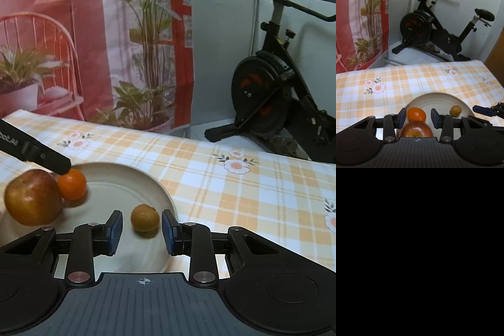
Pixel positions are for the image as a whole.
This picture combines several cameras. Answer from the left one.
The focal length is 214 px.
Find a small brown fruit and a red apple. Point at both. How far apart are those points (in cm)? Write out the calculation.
Small brown fruit: at (144, 217), depth ≈ 19.8 cm
Red apple: at (32, 197), depth ≈ 18.9 cm
Difference across the image ≈ 11.2 cm
Depth difference = 19.8 - 18.9 = 0.9 cm
Distance = √(difference across the image² + depth difference²) = √(11.2² + 0.9²) = 11.2 cm
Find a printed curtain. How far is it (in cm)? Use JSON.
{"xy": [65, 37], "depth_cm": 56.3}
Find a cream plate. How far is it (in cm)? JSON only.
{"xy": [124, 173], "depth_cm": 26.1}
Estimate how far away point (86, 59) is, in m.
0.644
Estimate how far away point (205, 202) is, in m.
0.242
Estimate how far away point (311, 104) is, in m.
0.602
